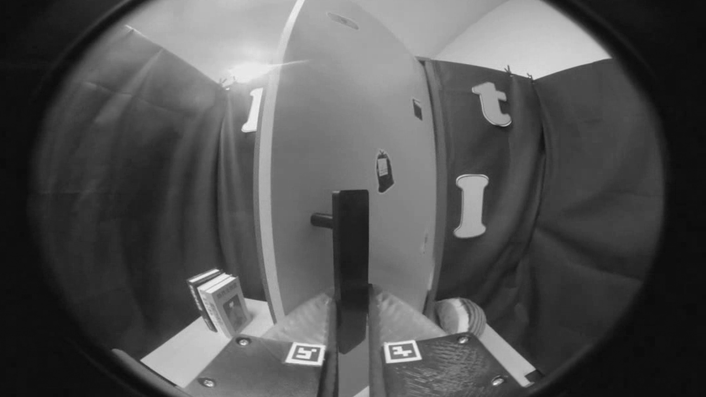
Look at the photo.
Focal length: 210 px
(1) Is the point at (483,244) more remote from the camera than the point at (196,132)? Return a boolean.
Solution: true
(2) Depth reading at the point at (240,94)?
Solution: 868 millimetres
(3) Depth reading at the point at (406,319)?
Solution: 95 millimetres
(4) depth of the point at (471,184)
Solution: 869 millimetres
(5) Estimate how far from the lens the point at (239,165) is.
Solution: 848 millimetres
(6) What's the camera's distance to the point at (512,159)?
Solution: 820 millimetres
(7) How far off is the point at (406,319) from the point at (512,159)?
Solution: 1084 millimetres
